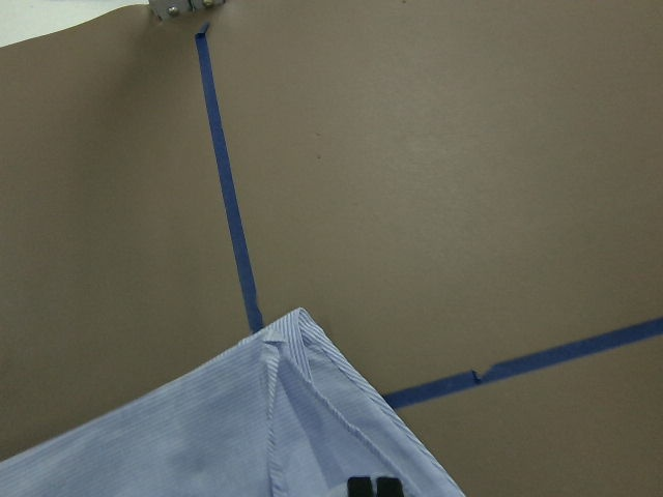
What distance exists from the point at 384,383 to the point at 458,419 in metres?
0.04

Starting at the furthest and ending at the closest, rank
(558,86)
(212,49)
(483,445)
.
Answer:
(212,49) > (558,86) > (483,445)

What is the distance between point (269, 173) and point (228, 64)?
110 millimetres

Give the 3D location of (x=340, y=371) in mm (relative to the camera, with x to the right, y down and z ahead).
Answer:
(4, 71, 272)

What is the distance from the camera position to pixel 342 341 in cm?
28.5

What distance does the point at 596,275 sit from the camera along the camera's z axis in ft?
0.95

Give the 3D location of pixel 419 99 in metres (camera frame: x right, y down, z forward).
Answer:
(0.064, -0.109, 0.354)

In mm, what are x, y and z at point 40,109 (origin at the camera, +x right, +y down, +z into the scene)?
(-232, -109, 379)

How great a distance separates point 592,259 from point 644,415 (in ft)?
0.30

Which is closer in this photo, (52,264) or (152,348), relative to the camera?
(152,348)

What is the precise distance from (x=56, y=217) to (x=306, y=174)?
0.587 feet

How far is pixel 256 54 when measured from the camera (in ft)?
1.26

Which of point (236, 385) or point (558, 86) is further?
point (558, 86)

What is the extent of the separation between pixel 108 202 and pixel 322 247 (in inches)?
6.23

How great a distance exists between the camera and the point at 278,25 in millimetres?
395

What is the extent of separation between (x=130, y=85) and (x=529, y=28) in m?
0.32

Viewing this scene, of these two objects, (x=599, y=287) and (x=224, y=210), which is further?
(x=224, y=210)

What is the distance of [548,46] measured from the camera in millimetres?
364

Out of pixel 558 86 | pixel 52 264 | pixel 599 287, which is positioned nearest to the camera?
pixel 599 287

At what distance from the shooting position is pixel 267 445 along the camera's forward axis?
257 mm

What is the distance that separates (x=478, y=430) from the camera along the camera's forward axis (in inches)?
10.24

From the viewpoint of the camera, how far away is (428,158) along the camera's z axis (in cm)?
33.3

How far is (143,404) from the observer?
0.28m
